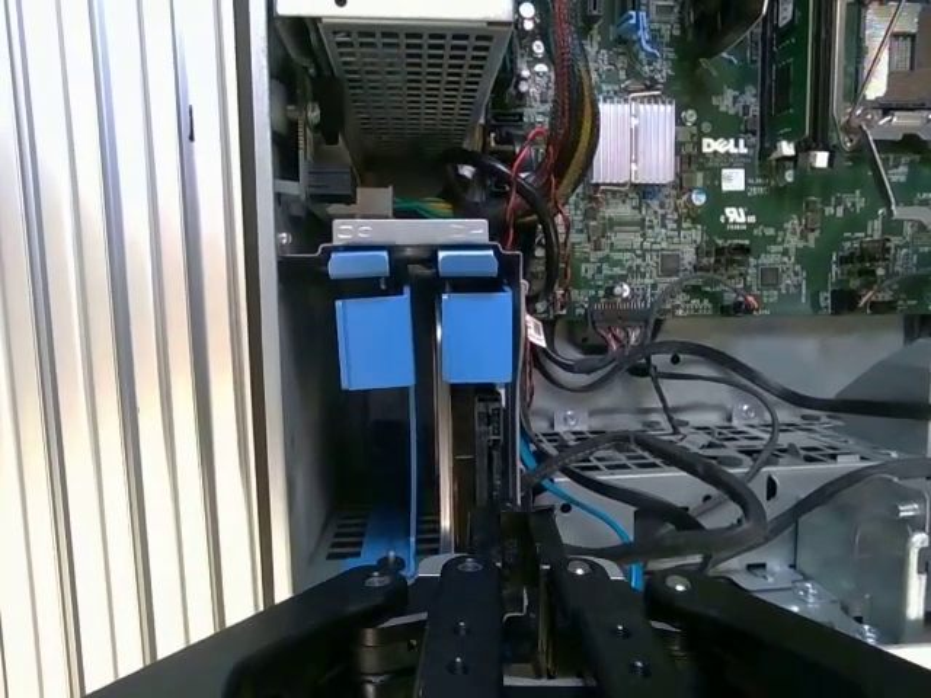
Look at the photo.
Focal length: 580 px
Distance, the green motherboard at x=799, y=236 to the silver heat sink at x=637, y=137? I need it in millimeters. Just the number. 108
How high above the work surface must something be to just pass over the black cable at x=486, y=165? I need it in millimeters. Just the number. 117
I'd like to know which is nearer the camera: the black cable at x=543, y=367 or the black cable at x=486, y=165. black cable at x=486, y=165
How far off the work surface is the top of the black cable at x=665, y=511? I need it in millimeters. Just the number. 129
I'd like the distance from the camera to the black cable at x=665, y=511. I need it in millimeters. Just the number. 237
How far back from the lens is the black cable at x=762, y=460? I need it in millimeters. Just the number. 241
